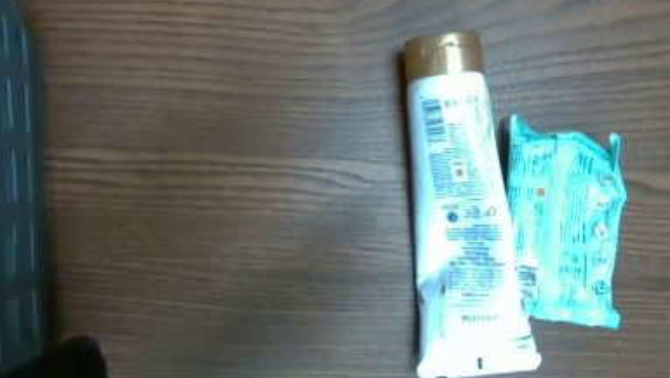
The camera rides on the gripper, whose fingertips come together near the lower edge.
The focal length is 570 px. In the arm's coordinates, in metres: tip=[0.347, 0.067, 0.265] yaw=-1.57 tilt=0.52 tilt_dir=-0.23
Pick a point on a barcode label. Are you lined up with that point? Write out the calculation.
Barcode label: pixel (432, 107)
Going straight down, the gripper lands at: (336, 241)
Offset right in the image ≈ 0.054 m
Offset up in the image ≈ 0.082 m
Image right, in the arm's axes = (cos(yaw), sin(yaw)) = (cos(-1.57), sin(-1.57)) = (0.001, -1.000)
Image up, in the arm's axes = (-sin(yaw), cos(yaw)) = (1.000, 0.001)
Move = offset right · image right + offset up · image up = 0.054 · (0.001, -1.000) + 0.082 · (1.000, 0.001) = (0.082, -0.054) m
New position = tip + move = (0.347, 0.067) + (0.082, -0.054) = (0.429, 0.013) m
Distance to move = √(0.082² + (-0.054)²) = 0.098 m
Lined up (within 0.02 m)? 0.098 ≥ 0.02, so no
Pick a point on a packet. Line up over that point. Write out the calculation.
Packet: pixel (568, 194)
Going straight down, the gripper lands at: (336, 241)
Offset right in the image ≈ 0.144 m
Offset up in the image ≈ 0.032 m
Image right, in the arm's axes = (cos(yaw), sin(yaw)) = (cos(-1.57), sin(-1.57)) = (0.001, -1.000)
Image up, in the arm's axes = (-sin(yaw), cos(yaw)) = (1.000, 0.001)
Move = offset right · image right + offset up · image up = 0.144 · (0.001, -1.000) + 0.032 · (1.000, 0.001) = (0.032, -0.144) m
New position = tip + move = (0.347, 0.067) + (0.032, -0.144) = (0.379, -0.077) m
Distance to move = √(0.032² + (-0.144)²) = 0.148 m
Lined up already (within 0.02 m)? 0.148 ≥ 0.02, so no
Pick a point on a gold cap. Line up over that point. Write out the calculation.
Gold cap: pixel (448, 53)
Going straight down, the gripper lands at: (336, 241)
Offset right in the image ≈ 0.062 m
Offset up in the image ≈ 0.114 m
Image right, in the arm's axes = (cos(yaw), sin(yaw)) = (cos(-1.57), sin(-1.57)) = (0.001, -1.000)
Image up, in the arm's axes = (-sin(yaw), cos(yaw)) = (1.000, 0.001)
Move = offset right · image right + offset up · image up = 0.062 · (0.001, -1.000) + 0.114 · (1.000, 0.001) = (0.114, -0.062) m
New position = tip + move = (0.347, 0.067) + (0.114, -0.062) = (0.461, 0.005) m
Distance to move = √(0.114² + (-0.062)²) = 0.130 m
Lined up already (within 0.02 m)? 0.130 ≥ 0.02, so no
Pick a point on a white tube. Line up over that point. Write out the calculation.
White tube: pixel (474, 330)
Going straight down, the gripper lands at: (336, 241)
Offset right in the image ≈ 0.083 m
Offset up in the image ≈ -0.050 m
Image right, in the arm's axes = (cos(yaw), sin(yaw)) = (cos(-1.57), sin(-1.57)) = (0.001, -1.000)
Image up, in the arm's axes = (-sin(yaw), cos(yaw)) = (1.000, 0.001)
Move = offset right · image right + offset up · image up = 0.083 · (0.001, -1.000) + (-0.050) · (1.000, 0.001) = (-0.050, -0.083) m
New position = tip + move = (0.347, 0.067) + (-0.050, -0.083) = (0.297, -0.016) m
Distance to move = √((-0.050)² + (-0.083)²) = 0.097 m
Lined up already (within 0.02 m)? 0.097 ≥ 0.02, so no
